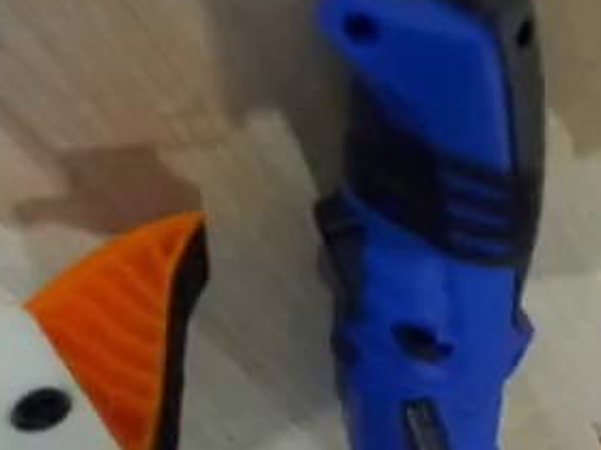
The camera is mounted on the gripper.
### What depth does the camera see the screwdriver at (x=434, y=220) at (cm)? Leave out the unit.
18.6

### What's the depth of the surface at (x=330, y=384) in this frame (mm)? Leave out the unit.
263

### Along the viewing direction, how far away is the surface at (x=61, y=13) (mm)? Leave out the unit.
170

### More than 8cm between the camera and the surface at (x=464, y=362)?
yes

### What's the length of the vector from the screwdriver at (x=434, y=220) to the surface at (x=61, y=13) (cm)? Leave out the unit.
9.3

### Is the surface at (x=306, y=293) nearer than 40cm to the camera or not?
yes

